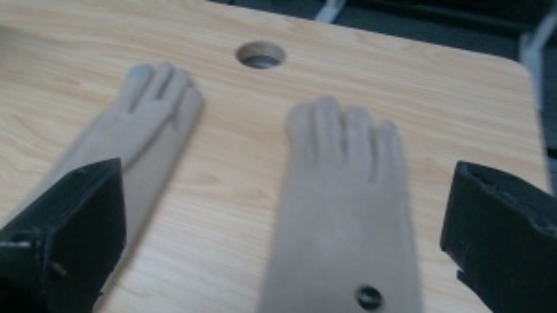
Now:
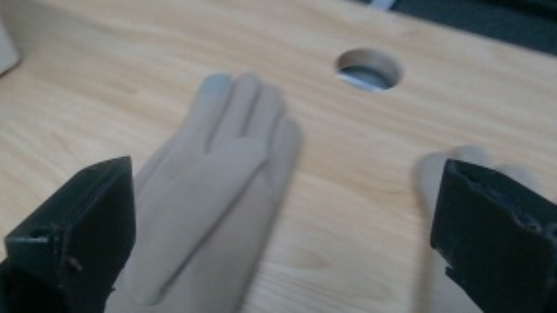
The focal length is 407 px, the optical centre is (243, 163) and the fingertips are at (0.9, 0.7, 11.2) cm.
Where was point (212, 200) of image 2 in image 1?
[132, 143]
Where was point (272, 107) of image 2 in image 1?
[181, 81]
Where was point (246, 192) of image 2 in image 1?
[158, 137]
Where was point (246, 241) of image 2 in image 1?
[158, 168]
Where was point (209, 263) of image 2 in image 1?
[129, 182]
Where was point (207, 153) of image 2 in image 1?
[130, 114]
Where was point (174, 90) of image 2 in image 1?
[109, 79]
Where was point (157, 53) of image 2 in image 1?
[95, 55]
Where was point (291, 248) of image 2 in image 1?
[192, 173]
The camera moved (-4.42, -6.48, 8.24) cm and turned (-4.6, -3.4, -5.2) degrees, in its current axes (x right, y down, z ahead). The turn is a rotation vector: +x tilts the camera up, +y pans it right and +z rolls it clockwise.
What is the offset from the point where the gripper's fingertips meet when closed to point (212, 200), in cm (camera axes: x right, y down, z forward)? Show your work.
Same point in image 1: (132, 143)
Lens distortion: small
Corrected for the turn = (132, 143) rotated by (4.6, 3.4, 5.2) degrees = (160, 102)
Disparity in y = 102 - 200 = -98 px
Pixels from centre = 102 - 163 = -61 px
Depth = (focal length * move down - pixels from centre * move ahead) / disparity = (407 * (-6.48) - (-61) * 8.24) / (-98) = (-2637.36 - (-502.64)) / (-98) = -2134.72 / (-98) = 21.8 cm
Right of the camera = (x - centre x) * depth / focal length = (212 - 243) * 21.8 / 407 = -1.7 cm
Down from the camera = (y - centre y) * depth / focal length = (200 - 163) * 21.8 / 407 = 2.0 cm
From the fingertips = (right, down, depth) - fingertips = (-1.7, 2.0, 21.8) - (0.9, 0.7, 11.2) = (-2.6, 1.3, 10.6) cm
Is that point where the fingertips would close? no
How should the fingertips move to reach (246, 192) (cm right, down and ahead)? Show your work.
Same point in image 1: (158, 137)
Lens distortion: small
Corrected for the turn = (158, 137) rotated by (4.6, 3.4, 5.2) degrees = (186, 98)
Disparity in y = 98 - 192 = -94 px
Pixels from centre = 98 - 163 = -65 px
Depth = (focal length * move down - pixels from centre * move ahead) / disparity = (407 * (-6.48) - (-65) * 8.24) / (-94) = (-2637.36 - (-535.6)) / (-94) = -2101.76 / (-94) = 22.4 cm
Right of the camera = (x - centre x) * depth / focal length = (246 - 243) * 22.4 / 407 = 0.2 cm
Down from the camera = (y - centre y) * depth / focal length = (192 - 163) * 22.4 / 407 = 1.6 cm
From the fingertips = (right, down, depth) - fingertips = (0.2, 1.6, 22.4) - (0.9, 0.7, 11.2) = (-0.7, 0.9, 11.2) cm
Is that point where the fingertips would close? no
